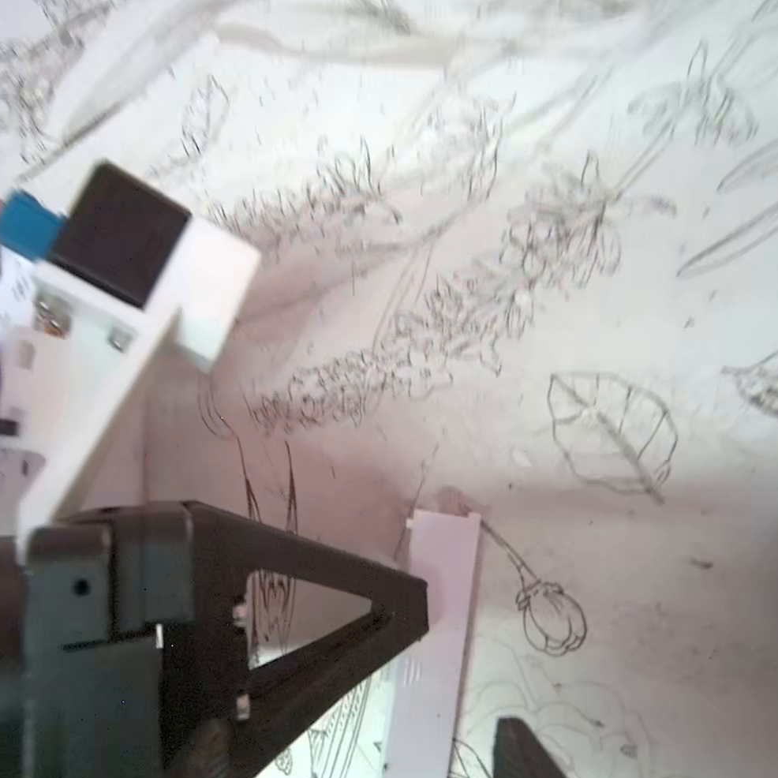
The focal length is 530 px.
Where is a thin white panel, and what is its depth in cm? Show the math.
Location: (425, 682)
Opposite edges: (394, 672), (464, 680)
Size in the image = sqrt((464 - 394)^2 + (680 - 672)^2) = 70 px
Physical size ≈ 2.5 cm
Distance = focal length * physical size / size in the image = 530 * 2.5 / 70 = 18.9 cm
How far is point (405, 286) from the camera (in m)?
0.214
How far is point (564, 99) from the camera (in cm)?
20.1
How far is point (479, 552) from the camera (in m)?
0.185
